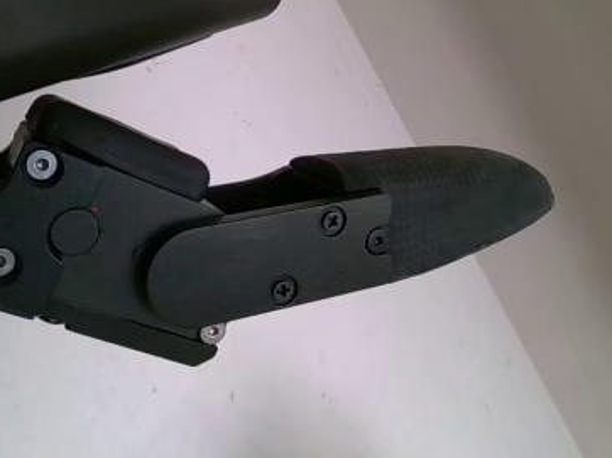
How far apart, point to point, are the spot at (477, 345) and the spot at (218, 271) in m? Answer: distance from the spot at (477, 345) to the spot at (218, 271) is roughly 0.422 m
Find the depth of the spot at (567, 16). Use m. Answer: In this image, the depth of the spot at (567, 16) is roughly 0.626 m.
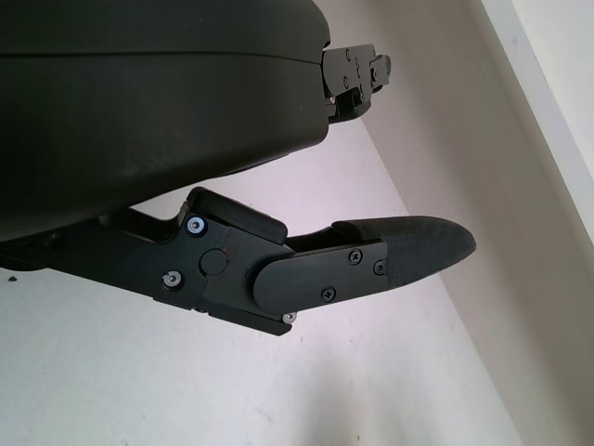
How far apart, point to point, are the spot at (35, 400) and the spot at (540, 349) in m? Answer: distance from the spot at (35, 400) to the spot at (540, 349) is roughly 0.733 m
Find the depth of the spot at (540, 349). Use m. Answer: In this image, the depth of the spot at (540, 349) is roughly 0.621 m.
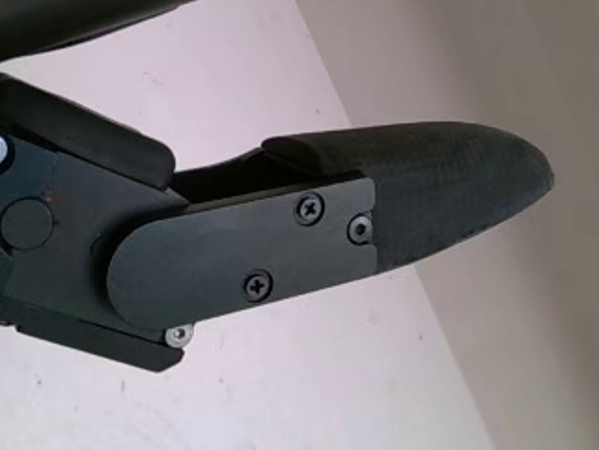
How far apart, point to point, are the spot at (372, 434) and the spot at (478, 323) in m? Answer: distance from the spot at (372, 434) to the spot at (478, 323) is roughly 0.318 m
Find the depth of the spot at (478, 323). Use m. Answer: In this image, the depth of the spot at (478, 323) is roughly 0.708 m.
